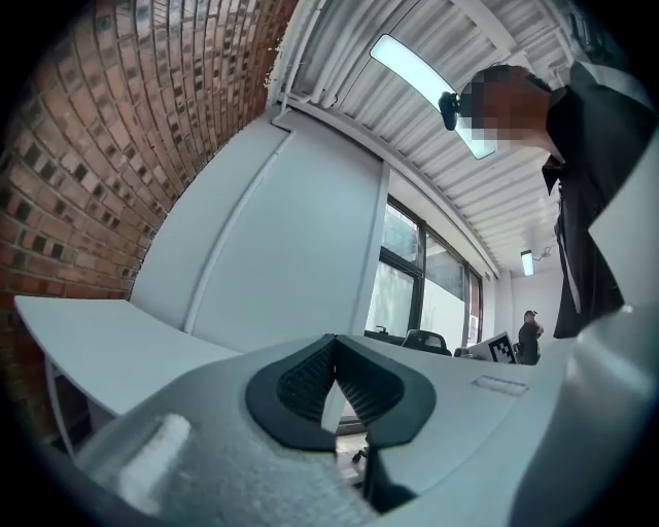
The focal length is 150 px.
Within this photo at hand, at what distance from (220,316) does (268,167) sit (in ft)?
3.154

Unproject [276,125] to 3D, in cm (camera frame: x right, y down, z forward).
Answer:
(-46.6, -115.5, 104.9)

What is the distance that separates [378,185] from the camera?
4.587 ft

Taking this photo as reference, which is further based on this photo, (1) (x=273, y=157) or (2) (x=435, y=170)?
(2) (x=435, y=170)

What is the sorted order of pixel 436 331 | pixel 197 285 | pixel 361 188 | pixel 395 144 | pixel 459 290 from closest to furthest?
pixel 197 285 < pixel 361 188 < pixel 395 144 < pixel 436 331 < pixel 459 290

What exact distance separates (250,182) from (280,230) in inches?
14.95

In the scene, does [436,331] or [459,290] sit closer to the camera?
[436,331]

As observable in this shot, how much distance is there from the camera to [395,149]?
1507 mm

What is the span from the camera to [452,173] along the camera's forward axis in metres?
1.503

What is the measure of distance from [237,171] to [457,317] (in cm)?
343.4

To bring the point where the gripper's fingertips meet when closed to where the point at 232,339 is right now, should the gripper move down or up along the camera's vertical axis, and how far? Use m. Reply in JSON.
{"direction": "down", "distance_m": 0.347}

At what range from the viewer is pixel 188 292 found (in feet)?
2.010

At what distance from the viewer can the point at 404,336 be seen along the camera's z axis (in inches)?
60.90

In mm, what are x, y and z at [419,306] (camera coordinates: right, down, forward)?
(1029, 542, 1631)

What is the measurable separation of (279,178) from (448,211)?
2.162m

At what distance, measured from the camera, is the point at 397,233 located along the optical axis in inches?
71.63

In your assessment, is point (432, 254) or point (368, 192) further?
point (432, 254)

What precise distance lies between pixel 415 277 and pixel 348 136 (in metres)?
1.801

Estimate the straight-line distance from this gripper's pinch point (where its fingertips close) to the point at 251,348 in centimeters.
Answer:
81.5

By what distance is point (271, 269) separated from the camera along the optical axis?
82.9cm

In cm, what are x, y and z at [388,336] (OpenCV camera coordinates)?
(56.5, 75.0, 138.7)

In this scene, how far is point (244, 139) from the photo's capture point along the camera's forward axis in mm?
910

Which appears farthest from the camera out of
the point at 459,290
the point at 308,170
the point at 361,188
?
the point at 459,290

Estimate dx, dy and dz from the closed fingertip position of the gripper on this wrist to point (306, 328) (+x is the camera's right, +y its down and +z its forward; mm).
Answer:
(-147, 338, 721)

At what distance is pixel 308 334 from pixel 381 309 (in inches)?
36.23

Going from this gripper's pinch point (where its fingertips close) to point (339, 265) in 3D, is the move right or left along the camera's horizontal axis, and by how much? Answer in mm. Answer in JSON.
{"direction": "right", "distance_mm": 47}

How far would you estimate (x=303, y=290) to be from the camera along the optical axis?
87.7 centimetres
